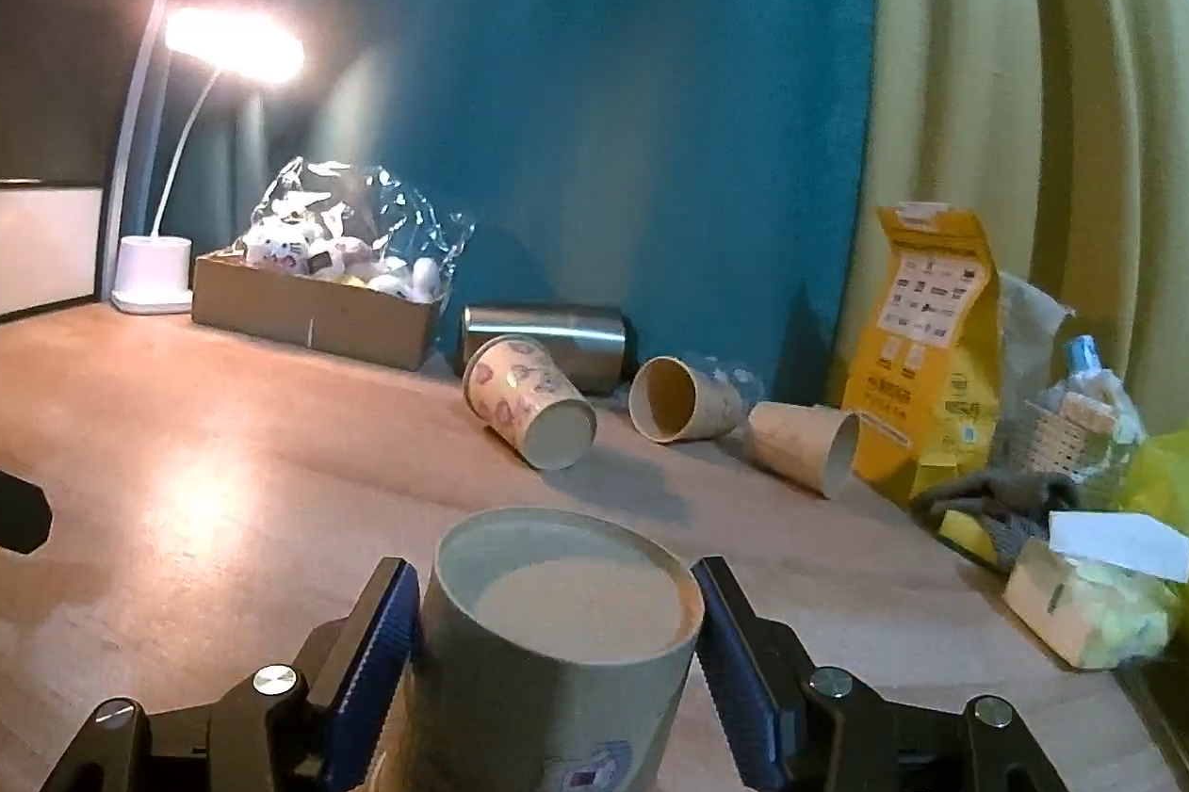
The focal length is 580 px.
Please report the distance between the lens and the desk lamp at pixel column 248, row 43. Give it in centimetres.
43.1
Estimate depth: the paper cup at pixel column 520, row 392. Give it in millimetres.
358
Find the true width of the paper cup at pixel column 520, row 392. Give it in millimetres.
56
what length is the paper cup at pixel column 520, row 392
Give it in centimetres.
9.9
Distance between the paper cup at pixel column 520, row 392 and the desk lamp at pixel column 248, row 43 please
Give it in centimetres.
46.3
